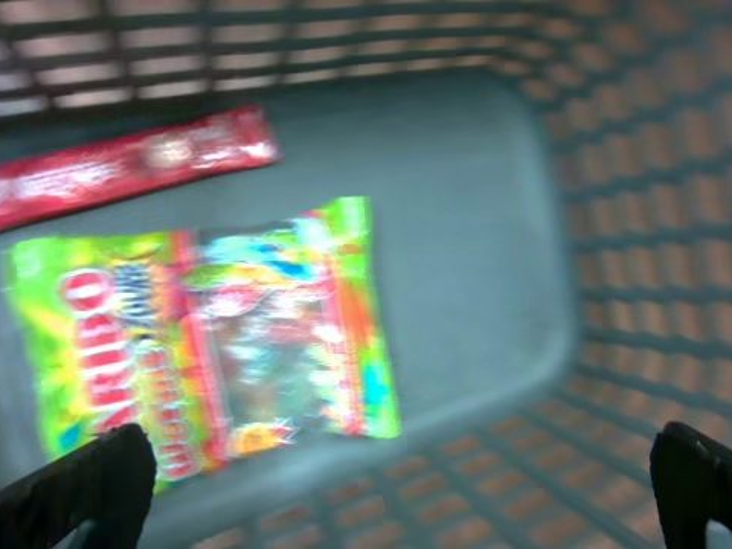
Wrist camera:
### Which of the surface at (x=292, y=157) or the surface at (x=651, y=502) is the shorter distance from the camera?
The surface at (x=651, y=502)

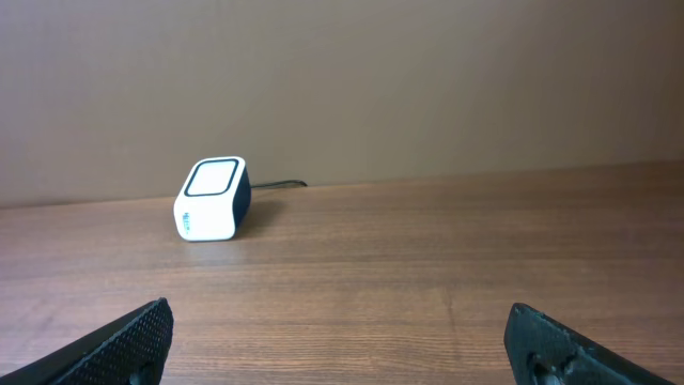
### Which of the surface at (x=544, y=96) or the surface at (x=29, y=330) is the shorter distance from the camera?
The surface at (x=29, y=330)

